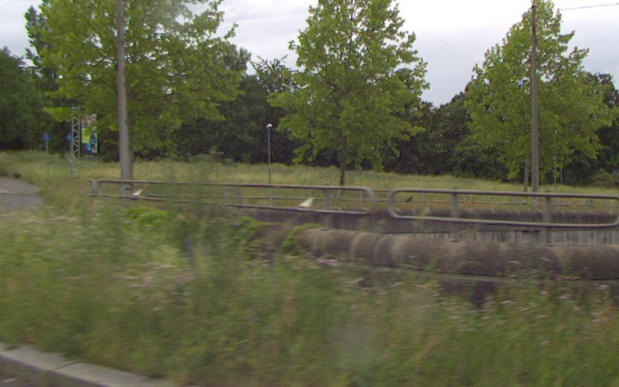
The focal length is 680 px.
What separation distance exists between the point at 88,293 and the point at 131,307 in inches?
14.6

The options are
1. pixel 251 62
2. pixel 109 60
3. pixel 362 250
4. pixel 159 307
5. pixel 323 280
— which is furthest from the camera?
pixel 251 62

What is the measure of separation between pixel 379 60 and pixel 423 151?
3593 centimetres

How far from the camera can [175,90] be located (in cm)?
3302

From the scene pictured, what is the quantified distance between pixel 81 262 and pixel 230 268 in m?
1.54

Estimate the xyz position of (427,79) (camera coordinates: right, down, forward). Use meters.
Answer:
(6.20, -5.79, 36.27)

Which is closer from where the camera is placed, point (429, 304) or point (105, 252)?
point (429, 304)

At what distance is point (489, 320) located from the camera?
4.87 m

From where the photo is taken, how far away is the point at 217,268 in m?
5.16

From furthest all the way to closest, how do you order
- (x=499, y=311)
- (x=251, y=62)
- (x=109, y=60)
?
(x=251, y=62) > (x=109, y=60) > (x=499, y=311)

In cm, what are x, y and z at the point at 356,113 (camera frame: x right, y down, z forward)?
(244, -402, 3597)

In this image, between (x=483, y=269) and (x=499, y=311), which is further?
(x=483, y=269)

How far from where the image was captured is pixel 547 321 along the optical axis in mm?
4883

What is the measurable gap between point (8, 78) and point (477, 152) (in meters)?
42.6

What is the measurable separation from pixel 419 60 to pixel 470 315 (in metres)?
34.9

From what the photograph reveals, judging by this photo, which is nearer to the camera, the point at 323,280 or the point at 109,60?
the point at 323,280

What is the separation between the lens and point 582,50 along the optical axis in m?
42.9

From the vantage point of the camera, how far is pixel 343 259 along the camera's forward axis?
6.33 m

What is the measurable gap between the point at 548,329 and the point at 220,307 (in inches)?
94.4

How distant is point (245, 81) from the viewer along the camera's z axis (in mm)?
65316

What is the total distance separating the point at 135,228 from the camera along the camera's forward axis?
296 inches

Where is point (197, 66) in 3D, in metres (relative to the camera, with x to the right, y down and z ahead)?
(-5.06, -5.51, 30.91)

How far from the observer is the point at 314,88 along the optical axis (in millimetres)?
35414
